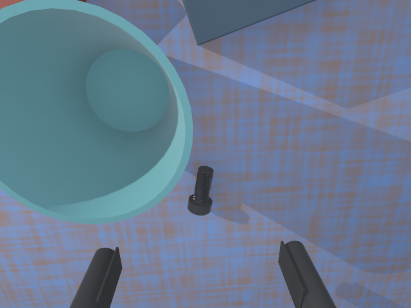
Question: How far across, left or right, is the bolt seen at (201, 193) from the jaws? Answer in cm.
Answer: 0.2 centimeters right.

